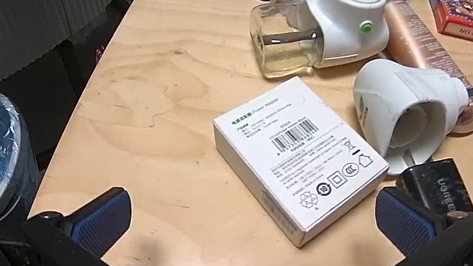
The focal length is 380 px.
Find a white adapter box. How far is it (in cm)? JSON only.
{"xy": [300, 159], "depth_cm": 16.8}
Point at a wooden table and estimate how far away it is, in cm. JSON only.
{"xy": [165, 82], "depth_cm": 23.8}
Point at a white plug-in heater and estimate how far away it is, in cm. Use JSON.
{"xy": [404, 108], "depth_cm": 16.1}
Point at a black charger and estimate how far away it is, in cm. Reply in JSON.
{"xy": [440, 189], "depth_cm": 16.4}
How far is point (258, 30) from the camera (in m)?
0.233
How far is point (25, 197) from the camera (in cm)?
33.4
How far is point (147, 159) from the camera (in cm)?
19.7
